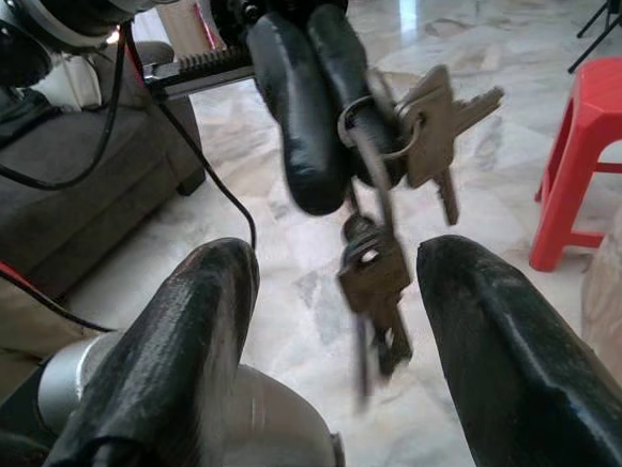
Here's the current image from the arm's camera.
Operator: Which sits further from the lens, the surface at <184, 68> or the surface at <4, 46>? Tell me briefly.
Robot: The surface at <4, 46> is further.
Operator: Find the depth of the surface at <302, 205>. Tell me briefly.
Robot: Close to 10.3 cm.
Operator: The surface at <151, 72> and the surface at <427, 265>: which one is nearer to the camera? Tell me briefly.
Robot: That would be the surface at <427, 265>.
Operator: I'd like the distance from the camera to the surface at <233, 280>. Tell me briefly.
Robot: 8.4 cm, roughly.
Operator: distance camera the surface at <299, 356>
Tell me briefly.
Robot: The camera is 103.9 cm from the surface at <299, 356>.
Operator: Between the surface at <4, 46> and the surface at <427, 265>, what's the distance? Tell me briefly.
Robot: Approximately 29.5 cm.
